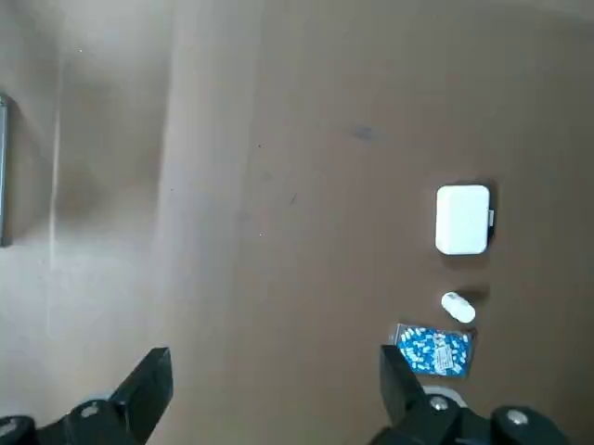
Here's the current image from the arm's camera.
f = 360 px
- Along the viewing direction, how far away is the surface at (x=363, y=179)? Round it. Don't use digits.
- Fifty-seven centimetres
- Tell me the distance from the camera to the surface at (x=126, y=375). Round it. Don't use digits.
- Sixty-two centimetres
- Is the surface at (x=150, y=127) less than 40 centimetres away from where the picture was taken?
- No
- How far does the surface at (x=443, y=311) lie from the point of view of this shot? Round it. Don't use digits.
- Sixty-one centimetres
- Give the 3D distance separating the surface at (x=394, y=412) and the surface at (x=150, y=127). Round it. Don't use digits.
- Fifty-five centimetres
